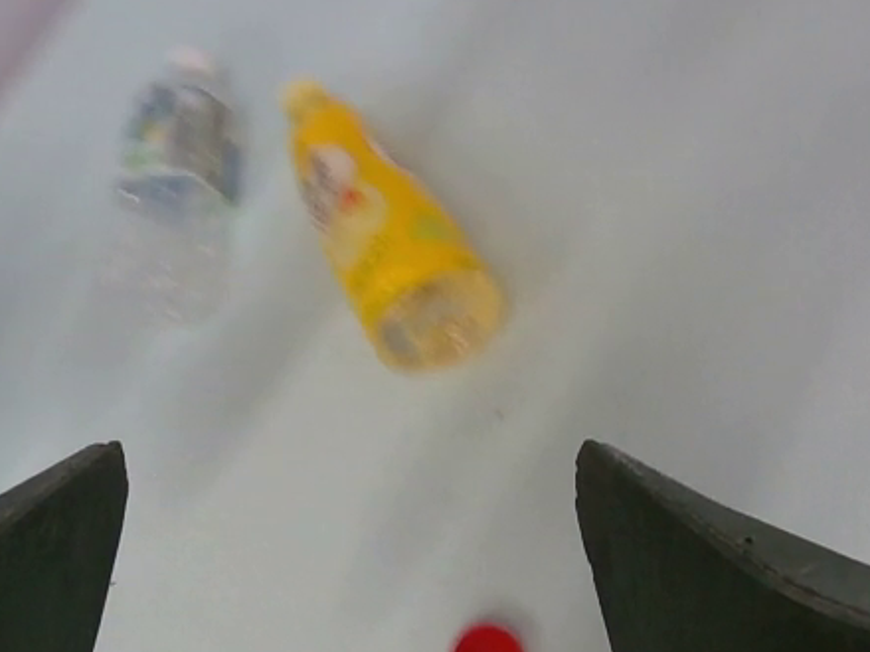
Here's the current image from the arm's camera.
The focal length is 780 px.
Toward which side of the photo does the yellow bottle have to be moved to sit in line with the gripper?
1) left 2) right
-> 1
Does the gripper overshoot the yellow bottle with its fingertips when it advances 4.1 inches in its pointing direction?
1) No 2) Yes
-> 1
